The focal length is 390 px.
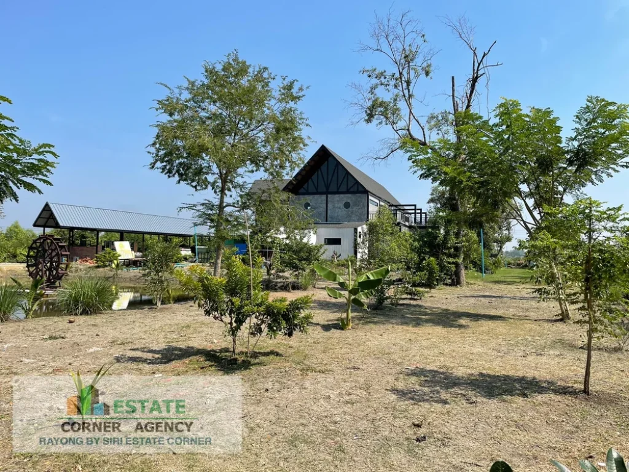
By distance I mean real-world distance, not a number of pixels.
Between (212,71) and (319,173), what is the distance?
20543 mm

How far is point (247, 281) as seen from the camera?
5.64 m

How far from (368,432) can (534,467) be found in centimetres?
133

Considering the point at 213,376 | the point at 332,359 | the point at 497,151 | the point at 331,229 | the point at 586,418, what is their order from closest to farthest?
the point at 586,418, the point at 213,376, the point at 332,359, the point at 497,151, the point at 331,229

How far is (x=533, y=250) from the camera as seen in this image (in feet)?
28.0

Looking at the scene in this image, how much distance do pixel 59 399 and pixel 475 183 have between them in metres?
10.1

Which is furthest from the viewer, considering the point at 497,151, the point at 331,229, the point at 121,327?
the point at 331,229

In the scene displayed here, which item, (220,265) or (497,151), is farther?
(220,265)

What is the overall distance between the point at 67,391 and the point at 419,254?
49.8 feet

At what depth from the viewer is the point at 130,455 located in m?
3.15

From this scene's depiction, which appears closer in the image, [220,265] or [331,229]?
[220,265]

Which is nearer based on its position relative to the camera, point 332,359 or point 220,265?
point 332,359

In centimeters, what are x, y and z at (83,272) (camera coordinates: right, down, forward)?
(-1413, 224, 2397)

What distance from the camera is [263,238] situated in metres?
16.5

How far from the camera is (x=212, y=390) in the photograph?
15.0 ft

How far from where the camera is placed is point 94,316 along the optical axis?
32.6ft

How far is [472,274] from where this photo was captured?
27.1 metres

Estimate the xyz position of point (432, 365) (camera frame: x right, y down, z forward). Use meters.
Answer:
(1.76, 1.93, 5.83)

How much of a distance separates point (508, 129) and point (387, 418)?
326 inches

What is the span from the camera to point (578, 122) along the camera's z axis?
9531 mm

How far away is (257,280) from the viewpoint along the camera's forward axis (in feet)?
19.1

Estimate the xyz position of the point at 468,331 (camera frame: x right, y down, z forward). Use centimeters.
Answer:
(335, 207, 849)

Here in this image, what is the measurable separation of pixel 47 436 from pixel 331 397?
2712 millimetres
